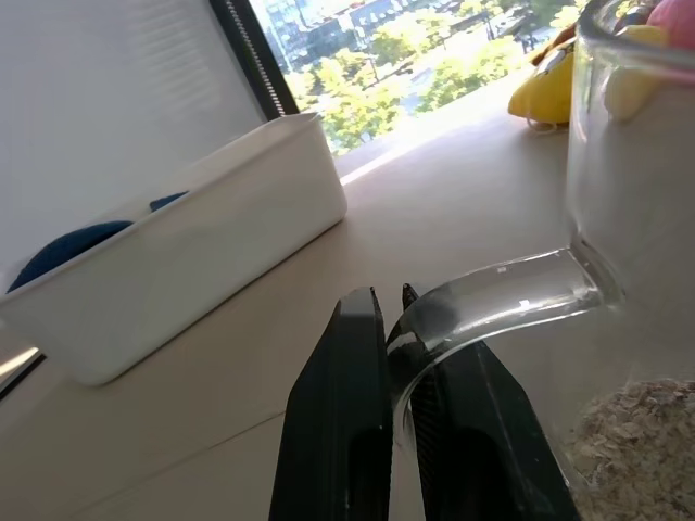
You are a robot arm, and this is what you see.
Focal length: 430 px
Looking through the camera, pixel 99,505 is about 0.196 metres away.
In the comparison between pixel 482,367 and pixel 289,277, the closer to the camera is pixel 482,367.
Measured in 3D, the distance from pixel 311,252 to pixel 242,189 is 0.073 metres.
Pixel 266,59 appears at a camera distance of 0.671 metres.
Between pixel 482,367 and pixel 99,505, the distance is 0.210 metres.
